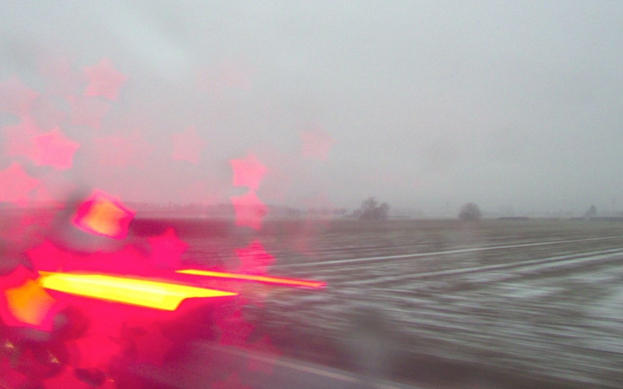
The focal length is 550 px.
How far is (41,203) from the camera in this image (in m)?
2.95

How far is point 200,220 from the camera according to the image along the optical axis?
333 centimetres

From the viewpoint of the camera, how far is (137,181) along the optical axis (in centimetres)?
295

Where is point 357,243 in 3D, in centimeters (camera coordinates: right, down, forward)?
(436, 468, 5383)

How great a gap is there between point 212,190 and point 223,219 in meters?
0.17

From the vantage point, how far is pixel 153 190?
346 cm

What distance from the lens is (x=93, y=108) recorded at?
3.10 metres

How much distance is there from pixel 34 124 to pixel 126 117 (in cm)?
57

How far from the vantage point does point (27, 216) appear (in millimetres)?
3397

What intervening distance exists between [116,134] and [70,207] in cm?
67

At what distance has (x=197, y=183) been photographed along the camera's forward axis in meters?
2.72

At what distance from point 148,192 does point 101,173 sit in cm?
47

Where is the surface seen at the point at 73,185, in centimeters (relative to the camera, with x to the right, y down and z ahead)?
(-147, -5, 328)

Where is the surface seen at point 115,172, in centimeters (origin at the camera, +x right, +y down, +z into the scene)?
(-114, -13, 309)

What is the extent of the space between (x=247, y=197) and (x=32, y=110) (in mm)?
1486

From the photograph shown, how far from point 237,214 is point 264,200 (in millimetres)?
816

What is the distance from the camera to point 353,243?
5400cm

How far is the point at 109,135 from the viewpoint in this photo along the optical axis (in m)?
2.95
